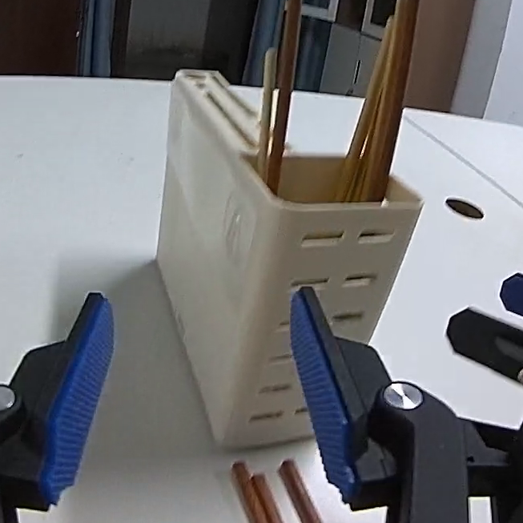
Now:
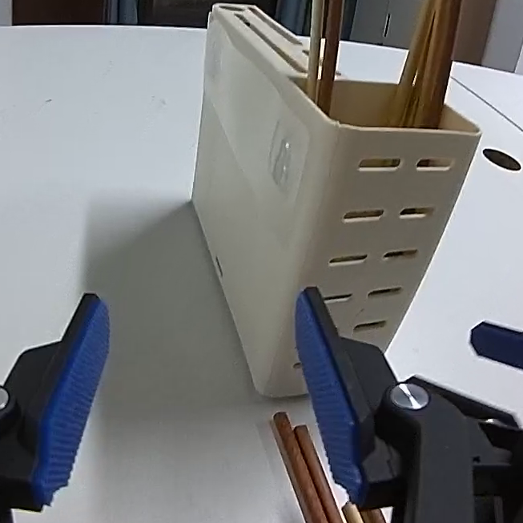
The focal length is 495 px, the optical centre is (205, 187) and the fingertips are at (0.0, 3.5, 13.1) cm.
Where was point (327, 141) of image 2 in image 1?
[271, 218]
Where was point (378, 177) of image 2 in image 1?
[321, 249]
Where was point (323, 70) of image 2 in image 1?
[272, 146]
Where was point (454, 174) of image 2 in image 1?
[397, 242]
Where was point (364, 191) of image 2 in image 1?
[308, 262]
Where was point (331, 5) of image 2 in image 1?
[281, 82]
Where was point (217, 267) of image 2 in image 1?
[179, 324]
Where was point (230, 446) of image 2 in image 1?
[191, 494]
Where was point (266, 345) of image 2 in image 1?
[224, 399]
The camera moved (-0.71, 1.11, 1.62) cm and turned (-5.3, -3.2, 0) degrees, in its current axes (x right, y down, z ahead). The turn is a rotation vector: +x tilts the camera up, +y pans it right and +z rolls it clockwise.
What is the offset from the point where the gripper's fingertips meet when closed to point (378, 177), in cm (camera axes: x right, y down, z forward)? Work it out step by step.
In image 1: (321, 249)
Lens distortion: too large to triangulate
Depth ≈ 18.0 cm
Right of the camera ≈ 6.6 cm
Down from the camera ≈ -0.4 cm
Offset = (right, down, depth) − fingertips = (6.6, -0.4, 18.0) − (0.0, 3.5, 13.1) = (6.6, -3.9, 4.9) cm
Would the fingertips close on that exact spot? no
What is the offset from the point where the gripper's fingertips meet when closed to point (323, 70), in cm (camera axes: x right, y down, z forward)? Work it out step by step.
In image 1: (272, 146)
Lens distortion: too large to triangulate
Depth ≈ 19.8 cm
Right of the camera ≈ 4.9 cm
Down from the camera ≈ -4.9 cm
Offset = (right, down, depth) − fingertips = (4.9, -4.9, 19.8) − (0.0, 3.5, 13.1) = (4.9, -8.4, 6.7) cm
Would the fingertips close on that exact spot? no
